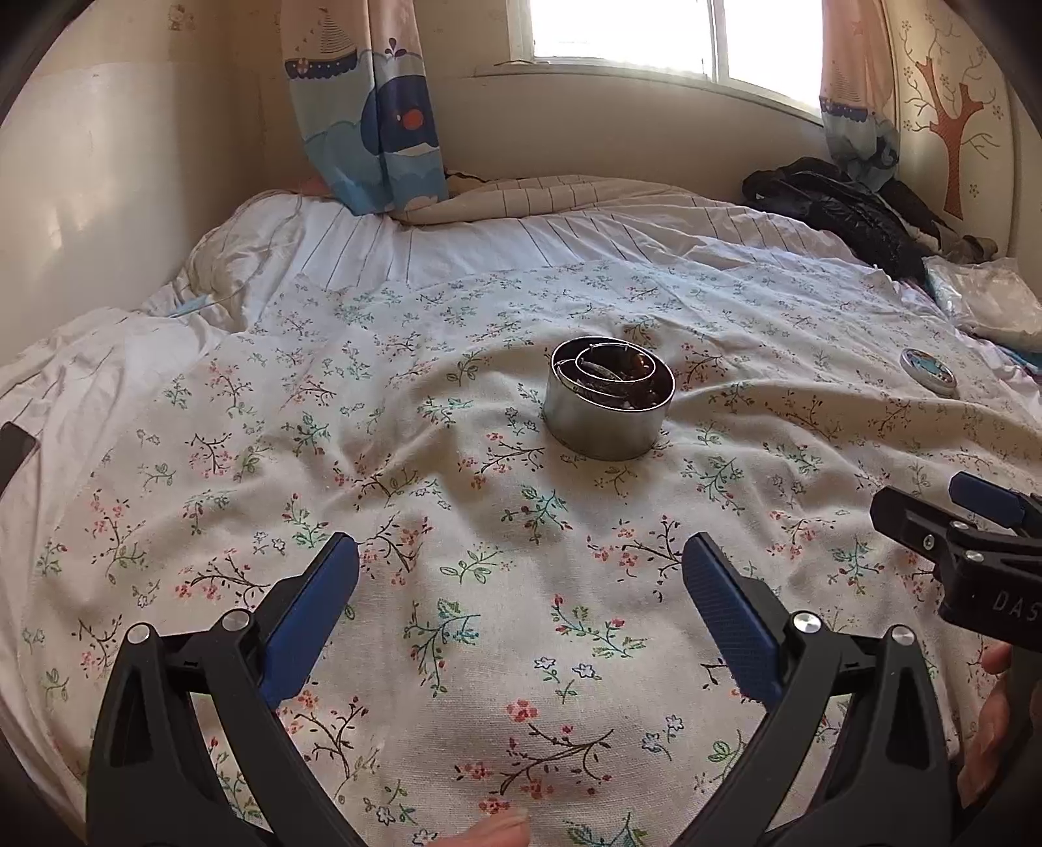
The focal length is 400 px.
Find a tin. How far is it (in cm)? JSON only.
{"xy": [609, 404], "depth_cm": 28.5}
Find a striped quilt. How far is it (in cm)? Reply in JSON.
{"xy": [521, 228], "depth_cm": 77.2}
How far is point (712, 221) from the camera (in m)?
0.732
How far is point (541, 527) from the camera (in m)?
0.235
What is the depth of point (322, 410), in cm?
32.2
